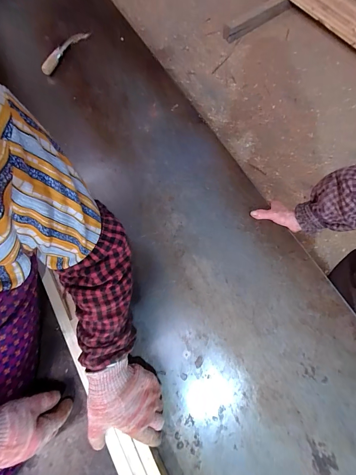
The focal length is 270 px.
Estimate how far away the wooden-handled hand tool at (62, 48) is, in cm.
81.5
